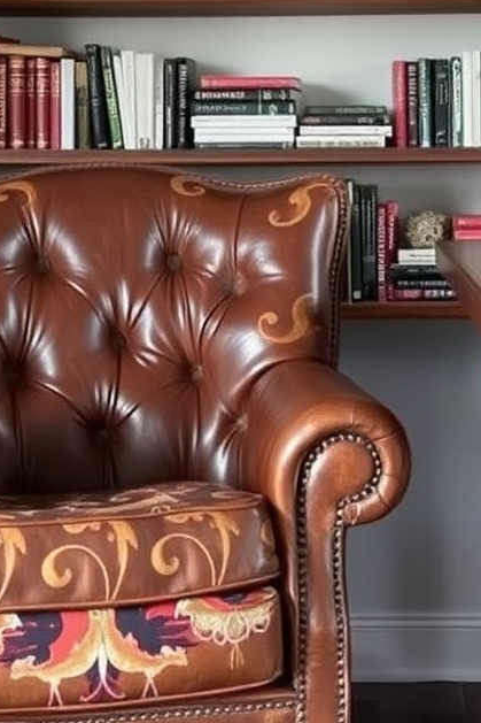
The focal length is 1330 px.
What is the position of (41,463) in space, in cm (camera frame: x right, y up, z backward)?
(-30, -15, -209)

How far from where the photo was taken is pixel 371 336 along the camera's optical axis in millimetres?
2671

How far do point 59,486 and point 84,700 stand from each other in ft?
1.67

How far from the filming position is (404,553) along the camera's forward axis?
273cm

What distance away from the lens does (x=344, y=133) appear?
2.45m

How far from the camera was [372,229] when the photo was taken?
2.47 m

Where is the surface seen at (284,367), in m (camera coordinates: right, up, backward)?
(0.06, -0.01, -1.97)

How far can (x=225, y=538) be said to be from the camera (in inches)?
65.4

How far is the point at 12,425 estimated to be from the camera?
6.83 ft

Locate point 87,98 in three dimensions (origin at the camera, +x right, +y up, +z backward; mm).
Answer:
(-290, 497, -2495)

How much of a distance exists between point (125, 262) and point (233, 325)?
0.21 meters

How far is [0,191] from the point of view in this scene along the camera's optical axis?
2.14m

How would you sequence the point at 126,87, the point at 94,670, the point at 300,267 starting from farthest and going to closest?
the point at 126,87 → the point at 300,267 → the point at 94,670

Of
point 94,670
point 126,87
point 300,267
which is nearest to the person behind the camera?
point 94,670

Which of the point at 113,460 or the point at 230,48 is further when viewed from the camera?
the point at 230,48

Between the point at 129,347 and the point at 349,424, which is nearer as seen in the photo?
the point at 349,424

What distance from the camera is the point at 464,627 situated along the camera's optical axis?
107 inches

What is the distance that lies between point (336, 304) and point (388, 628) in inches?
35.8

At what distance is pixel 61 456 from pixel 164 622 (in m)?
0.52

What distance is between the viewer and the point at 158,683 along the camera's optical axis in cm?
164

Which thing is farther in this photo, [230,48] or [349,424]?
[230,48]

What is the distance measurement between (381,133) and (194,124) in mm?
351

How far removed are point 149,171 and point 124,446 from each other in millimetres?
445
